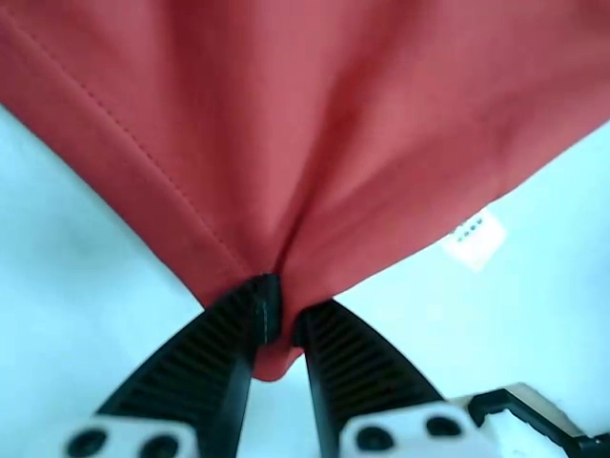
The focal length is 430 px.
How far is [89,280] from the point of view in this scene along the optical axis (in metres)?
0.139

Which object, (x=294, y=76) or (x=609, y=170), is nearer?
(x=294, y=76)

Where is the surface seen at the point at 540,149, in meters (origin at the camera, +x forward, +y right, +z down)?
(0.121, 0.066, -0.023)

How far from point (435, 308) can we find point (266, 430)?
9.0cm

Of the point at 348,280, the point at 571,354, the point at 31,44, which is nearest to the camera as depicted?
the point at 31,44

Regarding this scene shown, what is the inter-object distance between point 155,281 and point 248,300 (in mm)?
41

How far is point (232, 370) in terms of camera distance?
3.65 inches

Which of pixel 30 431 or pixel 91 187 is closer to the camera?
pixel 91 187

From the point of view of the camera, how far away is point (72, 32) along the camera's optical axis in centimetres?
10.3

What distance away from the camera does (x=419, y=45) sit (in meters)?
0.110

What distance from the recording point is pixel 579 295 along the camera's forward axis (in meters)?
0.157

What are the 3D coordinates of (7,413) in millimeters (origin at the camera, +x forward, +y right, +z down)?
(169, -118, 72)

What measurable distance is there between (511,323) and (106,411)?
0.141 metres

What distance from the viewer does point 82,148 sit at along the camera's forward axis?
11.5cm

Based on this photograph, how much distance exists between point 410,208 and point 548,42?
0.182ft

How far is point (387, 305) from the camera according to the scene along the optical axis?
15.4 cm

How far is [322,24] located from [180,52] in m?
0.036

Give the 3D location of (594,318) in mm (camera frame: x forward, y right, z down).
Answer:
(164, 110, 33)

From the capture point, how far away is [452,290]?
0.500 ft

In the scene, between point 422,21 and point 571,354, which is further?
point 571,354

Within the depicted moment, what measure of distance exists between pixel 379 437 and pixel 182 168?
8.4 cm

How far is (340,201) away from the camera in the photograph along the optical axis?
124 millimetres

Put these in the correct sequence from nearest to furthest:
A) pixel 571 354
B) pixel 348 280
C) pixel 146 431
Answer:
pixel 146 431, pixel 348 280, pixel 571 354
